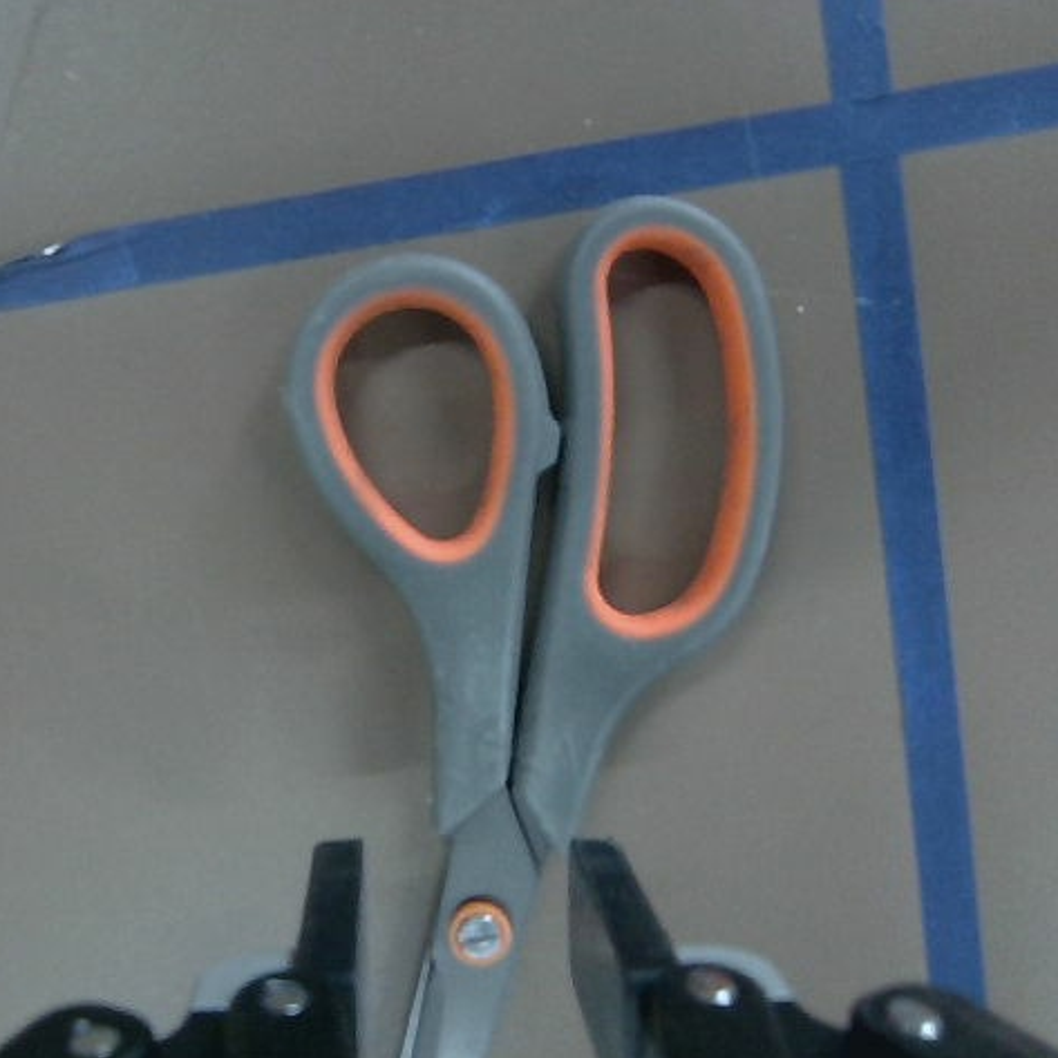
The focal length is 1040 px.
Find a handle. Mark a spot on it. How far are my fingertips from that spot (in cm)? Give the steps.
Where the fingertips would meet: at (466, 907), depth: about 16.0 cm
Handle: at (600, 652), depth: about 16.6 cm
Forward = object depth - fingertip depth = 16.6 - 16.0 = 0.6 cm
Right of the fingertips: about 2.2 cm
Down from the fingertips: about -3.9 cm
Straight-line distance = sqrt(forward^2 + right^2 + down^2) = sqrt(0.6^2 + 2.2^2 + (-3.9)^2) = 4.5 cm
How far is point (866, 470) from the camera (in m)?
0.17
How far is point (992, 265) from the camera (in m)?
0.17
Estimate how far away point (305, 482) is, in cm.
17.3
